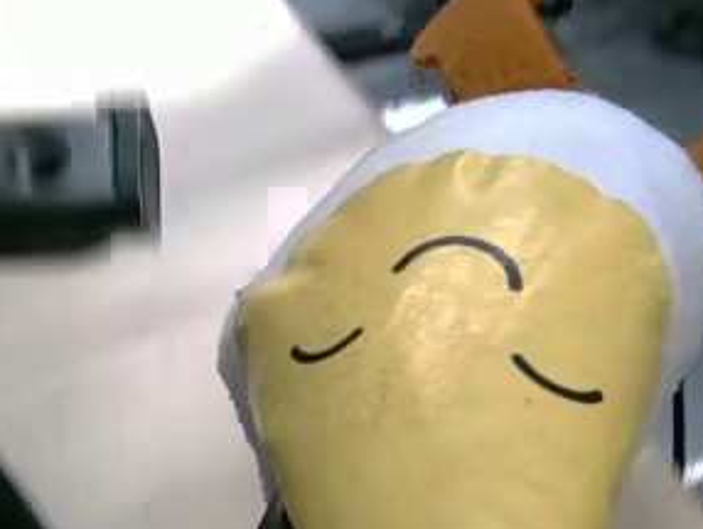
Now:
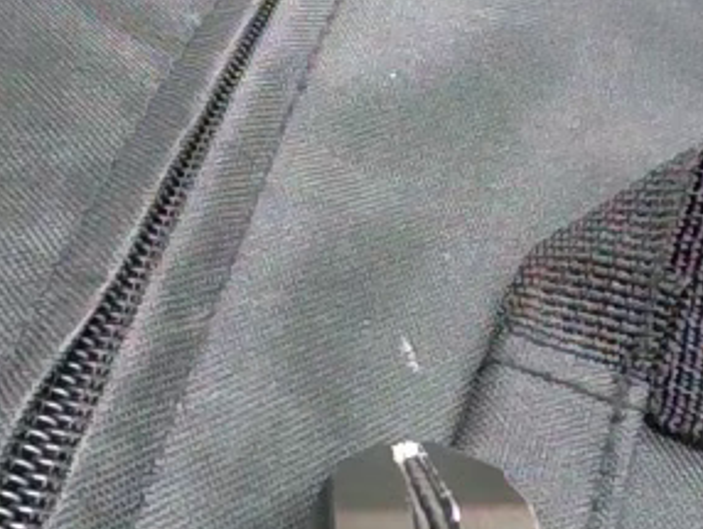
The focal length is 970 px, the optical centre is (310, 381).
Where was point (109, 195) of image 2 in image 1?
out of view
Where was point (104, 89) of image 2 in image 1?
out of view
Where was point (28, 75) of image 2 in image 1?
out of view
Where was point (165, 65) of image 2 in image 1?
out of view
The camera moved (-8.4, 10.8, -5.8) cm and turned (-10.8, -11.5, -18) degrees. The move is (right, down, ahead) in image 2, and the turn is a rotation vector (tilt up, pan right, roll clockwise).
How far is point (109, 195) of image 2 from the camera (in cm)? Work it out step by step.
In image 1: out of view, so can't triangulate
Depth by eye ≈ 11.6 cm
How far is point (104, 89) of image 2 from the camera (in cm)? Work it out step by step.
In image 1: out of view, so can't triangulate
Depth by eye ≈ 12.9 cm
